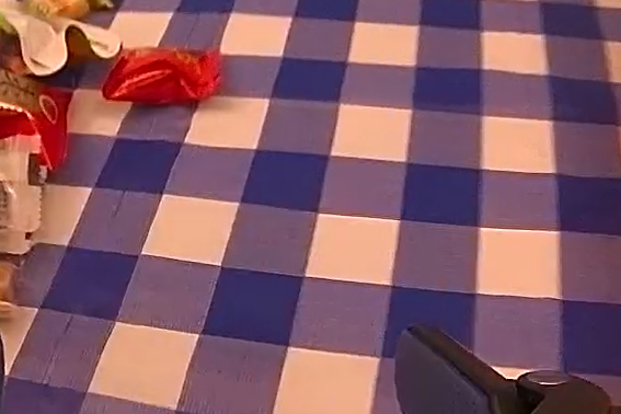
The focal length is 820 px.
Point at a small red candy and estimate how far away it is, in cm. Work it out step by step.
Position in the image: (148, 77)
Edges: (108, 75), (222, 78)
Span in the image = √((222 - 108)² + (78 - 75)²) = 114 px
Actual span ≈ 4.6 cm
Distance from the camera = focal length · actual span / span in the image = 820 · 4.6 / 114 = 33.1 cm
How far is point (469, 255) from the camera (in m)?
0.259
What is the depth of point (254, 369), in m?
0.242
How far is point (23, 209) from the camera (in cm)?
28.2
